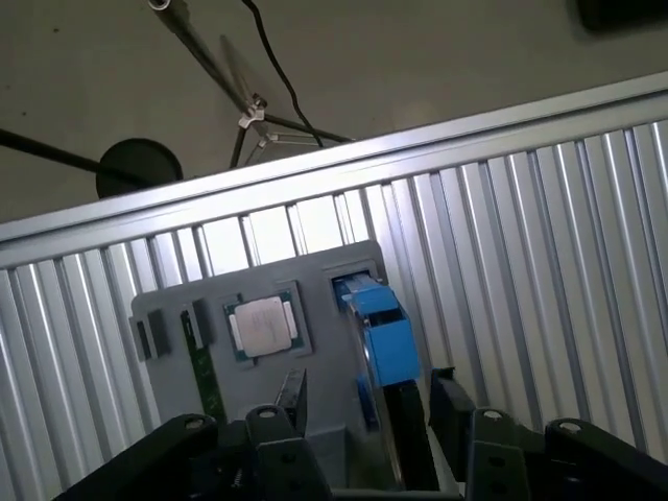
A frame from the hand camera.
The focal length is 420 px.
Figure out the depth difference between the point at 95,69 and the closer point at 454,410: 100.0 centimetres
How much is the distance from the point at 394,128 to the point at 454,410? 107.8 centimetres
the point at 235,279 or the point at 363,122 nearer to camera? the point at 235,279
